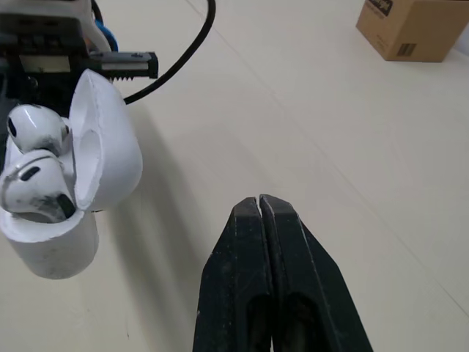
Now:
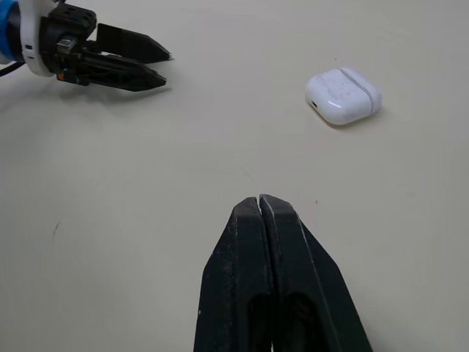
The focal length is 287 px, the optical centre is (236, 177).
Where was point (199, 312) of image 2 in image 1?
on the gripper
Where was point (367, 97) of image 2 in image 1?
hidden
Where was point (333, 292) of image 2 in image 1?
on the gripper
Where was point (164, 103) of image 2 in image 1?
hidden
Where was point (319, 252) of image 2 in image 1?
on the gripper
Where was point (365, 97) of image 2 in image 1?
hidden
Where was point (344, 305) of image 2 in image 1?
on the gripper
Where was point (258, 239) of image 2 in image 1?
on the gripper
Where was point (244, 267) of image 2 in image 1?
on the gripper
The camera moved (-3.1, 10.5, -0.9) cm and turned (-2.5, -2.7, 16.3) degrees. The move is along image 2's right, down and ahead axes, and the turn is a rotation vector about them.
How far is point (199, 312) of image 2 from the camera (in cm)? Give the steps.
Same point in image 1: it moves with the camera, so can't triangulate
Depth: about 5.7 cm
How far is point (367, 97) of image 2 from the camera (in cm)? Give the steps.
Same point in image 1: hidden, so can't triangulate
Depth: about 21.9 cm
